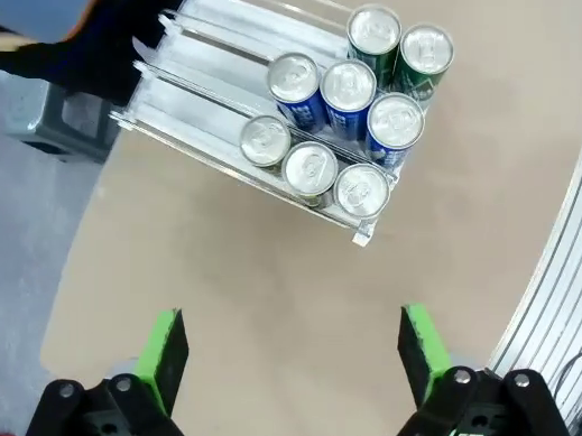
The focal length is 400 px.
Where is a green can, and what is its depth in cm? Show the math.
Position in the image: (372, 26)
Edge pixels: (348, 40), (397, 50)
Size in pixels = sqrt((397 - 348)^2 + (50 - 40)^2) = 50 px
True size ≈ 4.7 cm
Distance from the camera = focal length * true size / size in pixels = 400 * 4.7 / 50 = 37.6 cm
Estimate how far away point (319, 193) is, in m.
0.374
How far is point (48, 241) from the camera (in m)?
1.555
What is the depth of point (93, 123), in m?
1.525
